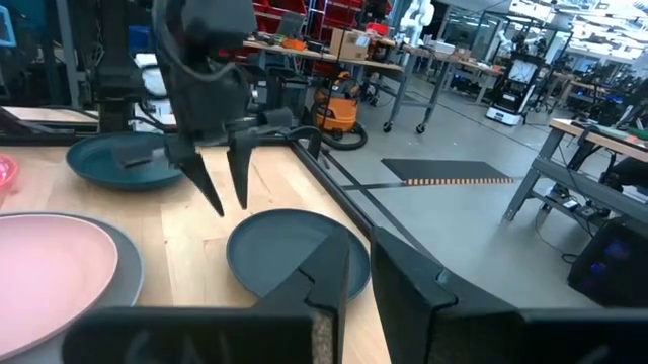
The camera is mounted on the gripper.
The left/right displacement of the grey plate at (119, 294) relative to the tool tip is 22.3 cm left.
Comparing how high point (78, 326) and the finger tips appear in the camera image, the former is lower.
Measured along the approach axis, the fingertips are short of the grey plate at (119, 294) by 17.8 cm.
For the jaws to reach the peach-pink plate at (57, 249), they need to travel 31.8 cm left, 14.6 cm down and 22.5 cm forward.
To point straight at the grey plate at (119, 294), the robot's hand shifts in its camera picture down.
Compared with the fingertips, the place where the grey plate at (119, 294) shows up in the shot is lower.
